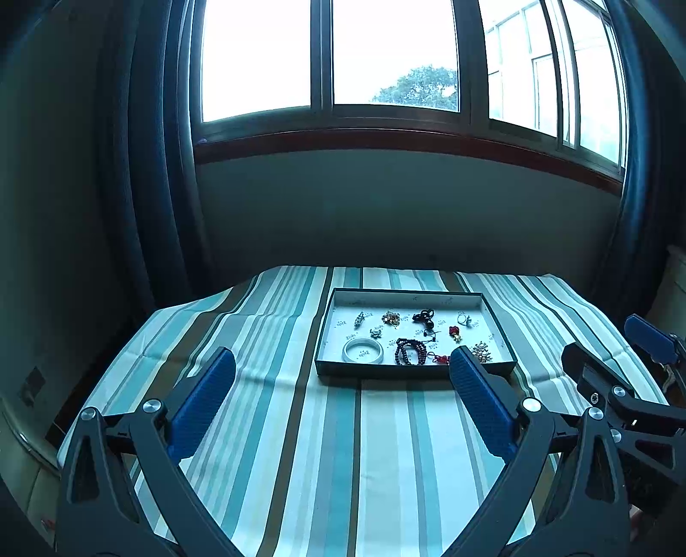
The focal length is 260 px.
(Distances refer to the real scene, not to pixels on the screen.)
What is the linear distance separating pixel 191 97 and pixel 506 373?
131.9 cm

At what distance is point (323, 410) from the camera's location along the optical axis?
1.110ft

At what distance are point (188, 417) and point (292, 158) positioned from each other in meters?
0.876

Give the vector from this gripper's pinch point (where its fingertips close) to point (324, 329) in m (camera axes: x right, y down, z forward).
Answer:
(-0.031, 0.056, 0.331)

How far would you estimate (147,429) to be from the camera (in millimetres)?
52

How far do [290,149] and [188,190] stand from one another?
390mm

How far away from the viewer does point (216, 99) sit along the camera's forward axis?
0.797 metres

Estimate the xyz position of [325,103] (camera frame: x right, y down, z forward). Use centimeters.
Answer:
(-6.0, -62.5, 79.2)

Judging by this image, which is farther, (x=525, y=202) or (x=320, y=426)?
(x=525, y=202)

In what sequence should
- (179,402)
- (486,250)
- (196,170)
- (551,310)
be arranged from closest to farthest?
1. (179,402)
2. (551,310)
3. (196,170)
4. (486,250)

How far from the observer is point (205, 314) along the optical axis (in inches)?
20.85

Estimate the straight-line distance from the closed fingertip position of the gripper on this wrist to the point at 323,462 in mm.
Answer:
236

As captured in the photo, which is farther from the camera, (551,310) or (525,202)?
(525,202)

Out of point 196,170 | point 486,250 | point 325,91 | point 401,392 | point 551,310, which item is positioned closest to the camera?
point 401,392

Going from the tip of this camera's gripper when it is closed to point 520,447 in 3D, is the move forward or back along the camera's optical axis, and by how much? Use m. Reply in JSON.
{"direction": "back", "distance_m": 0.083}

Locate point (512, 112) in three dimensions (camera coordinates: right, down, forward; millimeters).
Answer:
(725, -708, 782)

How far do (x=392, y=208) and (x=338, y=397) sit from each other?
0.689 meters

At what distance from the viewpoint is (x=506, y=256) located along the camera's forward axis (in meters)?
0.927

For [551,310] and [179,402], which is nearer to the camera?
[179,402]

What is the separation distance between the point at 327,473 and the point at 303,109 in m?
1.013

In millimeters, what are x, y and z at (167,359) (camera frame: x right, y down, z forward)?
(-328, 153, 399)

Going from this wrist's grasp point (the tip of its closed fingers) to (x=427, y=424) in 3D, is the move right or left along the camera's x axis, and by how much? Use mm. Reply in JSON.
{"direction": "right", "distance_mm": 116}

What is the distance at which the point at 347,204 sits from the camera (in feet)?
2.888

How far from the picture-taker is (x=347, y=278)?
27.49 inches

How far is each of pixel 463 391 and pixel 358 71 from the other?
106.9 cm

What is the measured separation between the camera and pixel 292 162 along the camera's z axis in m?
0.818

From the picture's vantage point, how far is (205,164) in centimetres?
82.2
